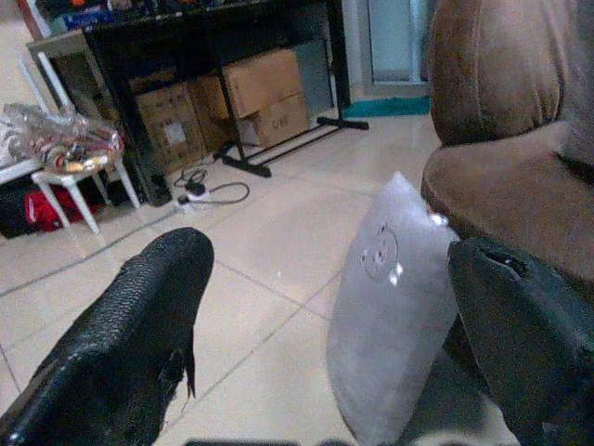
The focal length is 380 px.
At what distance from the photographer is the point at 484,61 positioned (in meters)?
0.63

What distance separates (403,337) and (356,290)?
100 mm

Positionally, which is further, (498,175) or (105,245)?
(105,245)

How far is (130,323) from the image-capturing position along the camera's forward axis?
6.3 cm

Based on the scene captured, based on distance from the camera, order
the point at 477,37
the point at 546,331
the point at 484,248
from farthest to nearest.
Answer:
the point at 477,37 → the point at 484,248 → the point at 546,331

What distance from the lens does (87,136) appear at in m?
1.41

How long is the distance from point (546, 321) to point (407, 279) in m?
0.45

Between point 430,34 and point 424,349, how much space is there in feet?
1.78

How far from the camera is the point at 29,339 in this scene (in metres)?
1.04

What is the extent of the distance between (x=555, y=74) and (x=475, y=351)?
2.639 feet

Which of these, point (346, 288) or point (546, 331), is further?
point (346, 288)

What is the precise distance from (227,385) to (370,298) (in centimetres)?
43.0

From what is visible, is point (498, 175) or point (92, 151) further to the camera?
point (92, 151)

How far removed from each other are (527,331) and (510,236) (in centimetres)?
46.9

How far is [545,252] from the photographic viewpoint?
44.6cm

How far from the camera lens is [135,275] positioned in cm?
7.0

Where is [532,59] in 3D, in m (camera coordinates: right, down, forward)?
(0.406, -0.292, 0.669)

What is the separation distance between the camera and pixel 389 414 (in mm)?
596

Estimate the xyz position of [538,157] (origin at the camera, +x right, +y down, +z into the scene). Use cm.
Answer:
(34.3, -9.6, 55.0)

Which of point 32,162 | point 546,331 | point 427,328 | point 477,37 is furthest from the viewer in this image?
point 32,162

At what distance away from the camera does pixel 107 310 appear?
0.06 meters

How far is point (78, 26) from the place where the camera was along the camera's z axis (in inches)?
62.61

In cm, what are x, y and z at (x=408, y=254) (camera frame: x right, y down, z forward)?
(14.1, 4.0, 50.5)
